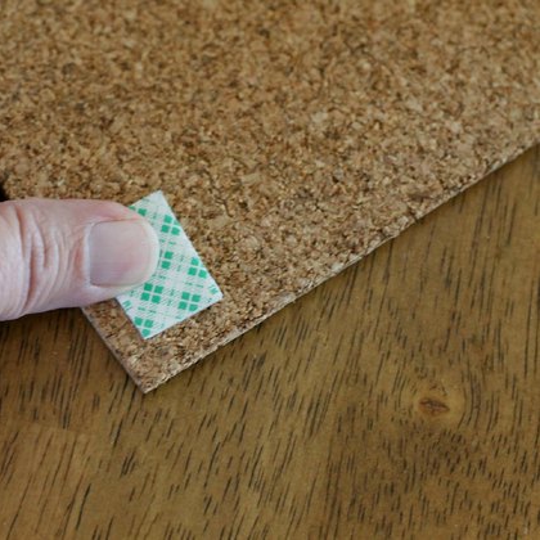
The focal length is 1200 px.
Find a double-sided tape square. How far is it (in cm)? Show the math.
Location: (169, 277)
Edges: (162, 193), (169, 327)
Size in the image = sqrt((169 - 162)**2 + (327 - 193)**2) = 134 px
Actual size ~ 2.8 cm
Distance = focal length * actual size / size in the image = 1200 * 2.8 / 134 = 25.1 cm
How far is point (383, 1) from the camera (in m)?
0.274
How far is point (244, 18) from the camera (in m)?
0.272
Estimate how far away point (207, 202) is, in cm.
25.7
